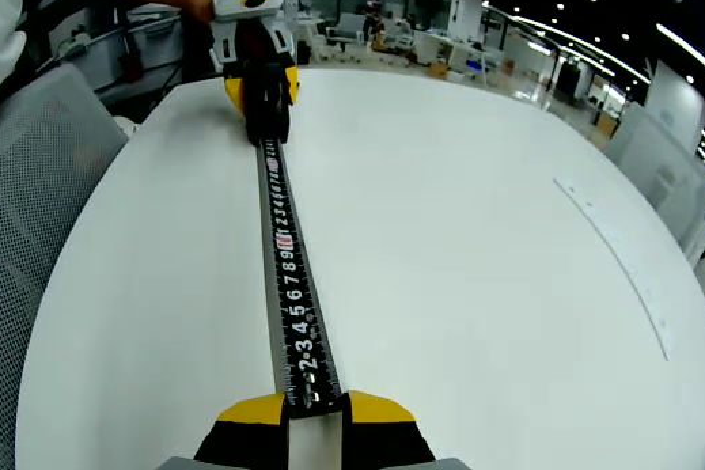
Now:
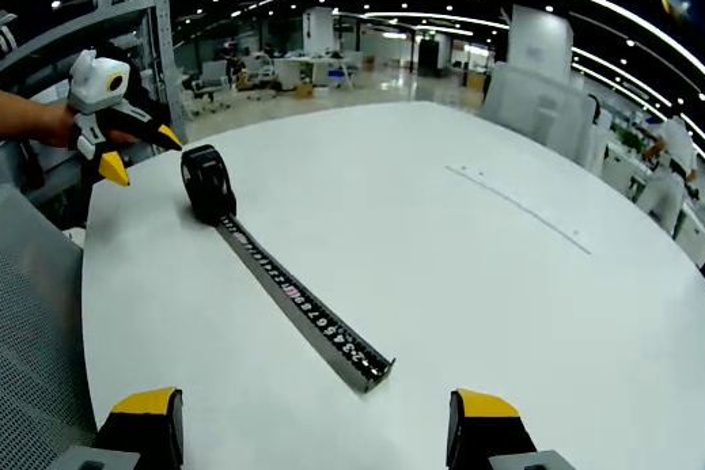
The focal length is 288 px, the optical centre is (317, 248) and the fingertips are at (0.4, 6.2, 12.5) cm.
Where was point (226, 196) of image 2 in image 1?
[280, 115]
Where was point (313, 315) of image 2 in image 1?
[289, 281]
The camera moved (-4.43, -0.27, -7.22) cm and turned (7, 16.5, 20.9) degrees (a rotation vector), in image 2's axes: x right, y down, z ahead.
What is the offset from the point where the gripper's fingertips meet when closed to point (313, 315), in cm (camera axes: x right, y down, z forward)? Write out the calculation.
In image 1: (289, 281)
Lens distortion: small
Without the rotation = (289, 281) rotated by (-7, -16.5, -20.9) degrees = (223, 345)
Disparity in x = 223 - 313 = -90 px
Pixels from centre = 223 - 317 = -94 px
Depth = (focal length · move right - pixels from centre · move ahead) / disparity = (288 · (-4.43) - (-94) · (-7.22)) / (-90) = (-1275.84 - 678.68) / (-90) = -1954.52 / (-90) = 21.7 cm
Right of the camera = (x - centre x) · depth / focal length = (313 - 317) · 21.7 / 288 = -0.3 cm
Down from the camera = (y - centre y) · depth / focal length = (315 - 248) · 21.7 / 288 = 5.0 cm
Offset = (right, down, depth) - fingertips = (-0.3, 5.0, 21.7) - (0.4, 6.2, 12.5) = (-0.7, -1.2, 9.2) cm
Would the fingertips close on that exact spot? no
